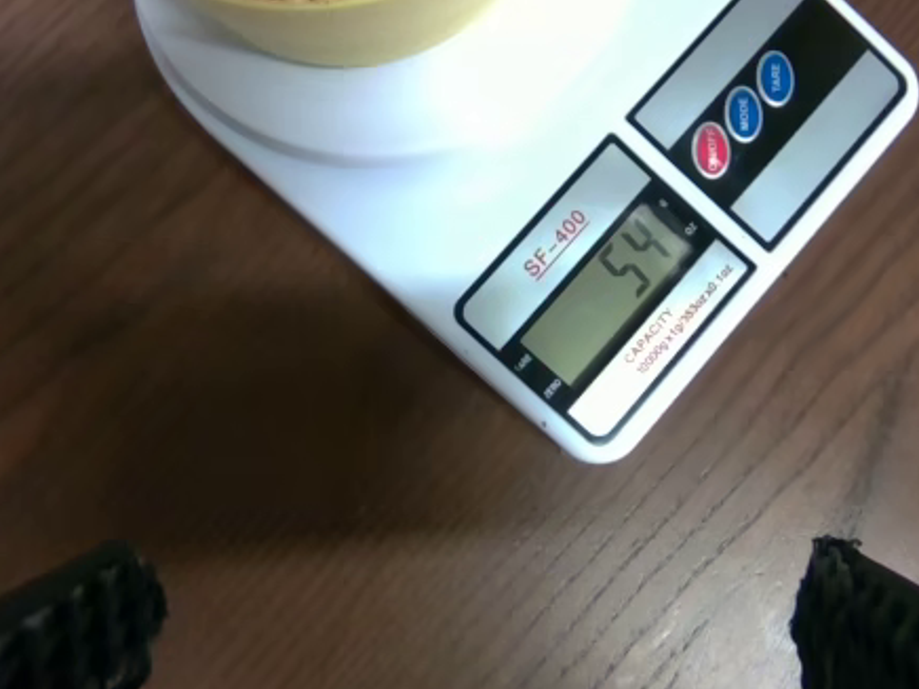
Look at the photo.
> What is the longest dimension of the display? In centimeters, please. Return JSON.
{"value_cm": 5.2}
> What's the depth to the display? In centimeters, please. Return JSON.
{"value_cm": 18.8}
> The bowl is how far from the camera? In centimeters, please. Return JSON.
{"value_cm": 14.8}
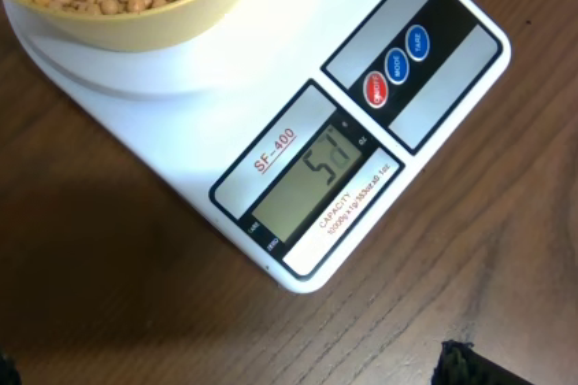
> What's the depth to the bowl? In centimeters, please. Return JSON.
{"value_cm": 14.9}
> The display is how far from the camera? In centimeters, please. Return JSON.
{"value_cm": 18.7}
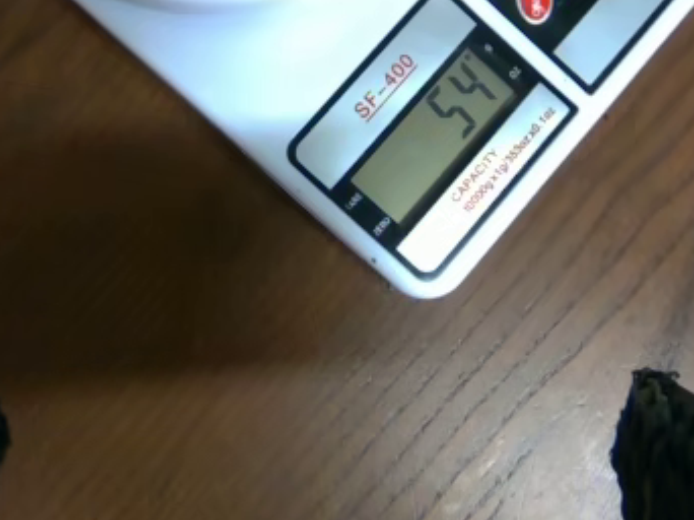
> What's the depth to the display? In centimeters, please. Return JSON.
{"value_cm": 18.7}
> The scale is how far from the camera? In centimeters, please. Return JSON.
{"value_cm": 18.7}
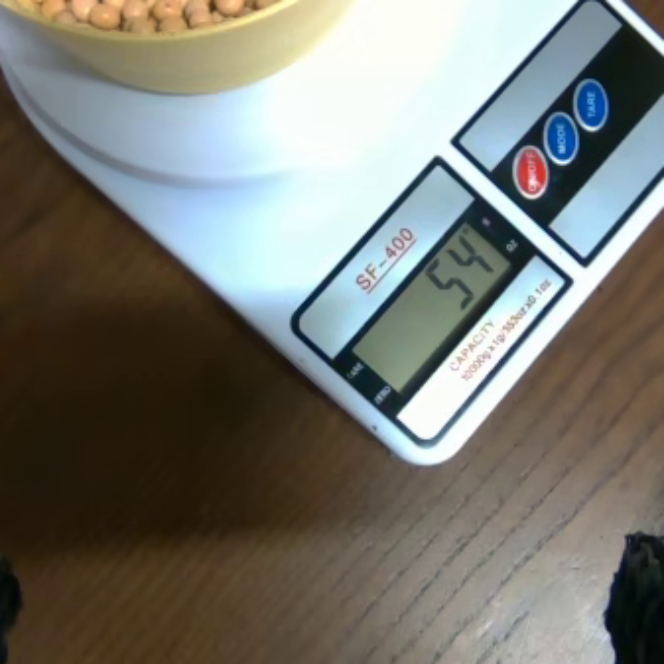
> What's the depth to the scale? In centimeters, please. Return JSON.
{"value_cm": 18.7}
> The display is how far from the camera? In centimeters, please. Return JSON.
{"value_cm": 18.8}
